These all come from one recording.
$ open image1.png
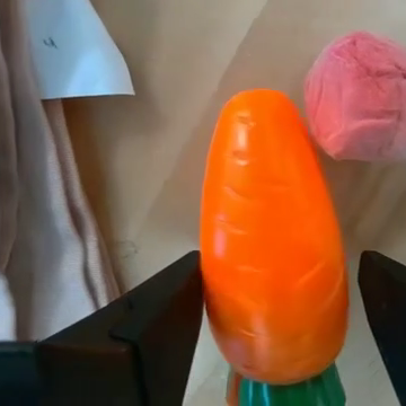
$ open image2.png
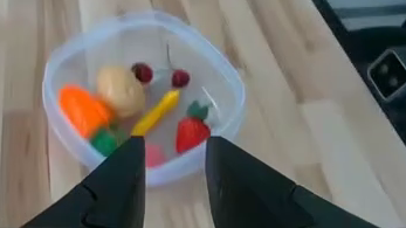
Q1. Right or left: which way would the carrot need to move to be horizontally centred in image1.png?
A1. Left

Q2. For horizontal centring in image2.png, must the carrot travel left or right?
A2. Right

